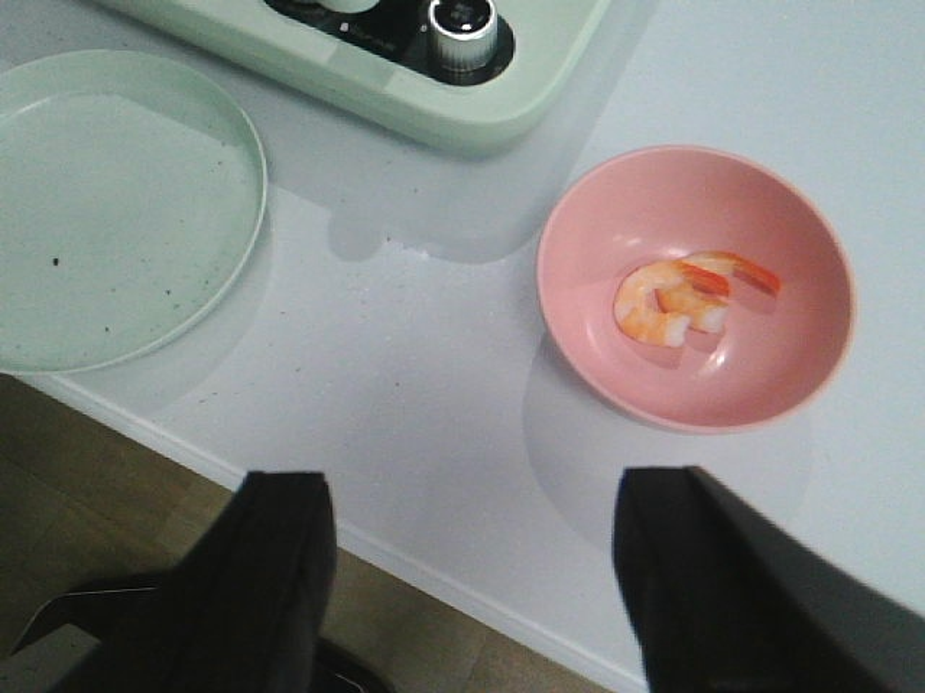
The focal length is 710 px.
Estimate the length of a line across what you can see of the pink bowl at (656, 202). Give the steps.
True size ~ 13.1 cm
Edges: (584, 177), (805, 399)
Size in pixels = sqrt((805 - 584)**2 + (399 - 177)**2) = 313 px
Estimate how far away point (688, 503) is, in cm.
10.0
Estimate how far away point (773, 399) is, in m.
0.300
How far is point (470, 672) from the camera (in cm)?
98.6
